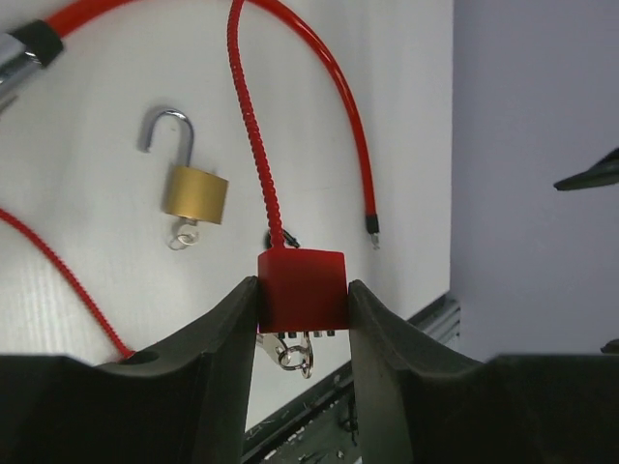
Q: which one is more distant the surface at column 68, row 139 or the surface at column 538, row 62
A: The surface at column 538, row 62, I'd say.
Q: Any idea how far the surface at column 538, row 62 is from the surface at column 501, row 130? I need it in inches.
A: Approximately 4.9 in.
Q: Compared to the surface at column 212, row 442, how much farther from the lens is the surface at column 501, row 130? I need it in inches.
A: About 25.1 in.
